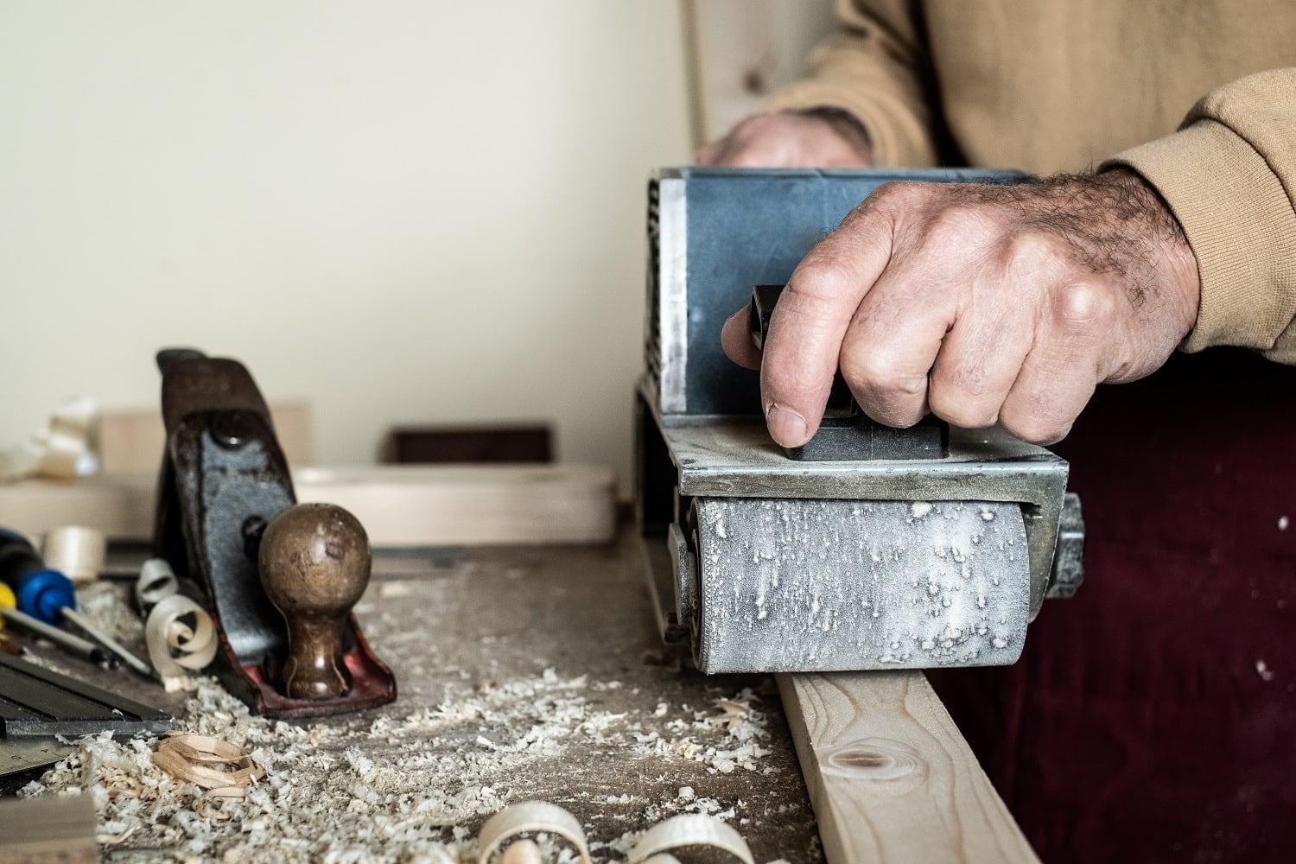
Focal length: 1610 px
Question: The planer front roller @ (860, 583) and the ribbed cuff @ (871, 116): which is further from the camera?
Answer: The ribbed cuff.

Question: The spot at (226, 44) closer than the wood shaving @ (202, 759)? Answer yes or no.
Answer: No.

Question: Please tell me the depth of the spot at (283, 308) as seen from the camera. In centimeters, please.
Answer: 102.8 centimetres.

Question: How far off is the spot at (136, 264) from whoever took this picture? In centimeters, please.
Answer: 101.8 centimetres.

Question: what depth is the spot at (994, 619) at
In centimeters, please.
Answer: 44.7 centimetres.

